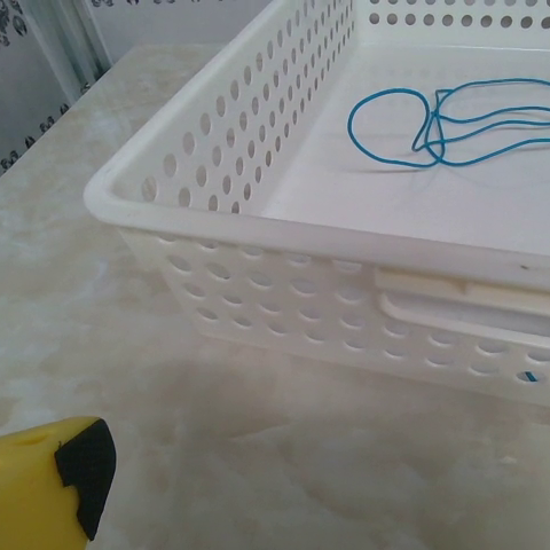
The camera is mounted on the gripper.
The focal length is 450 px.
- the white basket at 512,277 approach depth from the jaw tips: 2.2 cm
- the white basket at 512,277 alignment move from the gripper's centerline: right by 4.0 cm, up by 2.8 cm
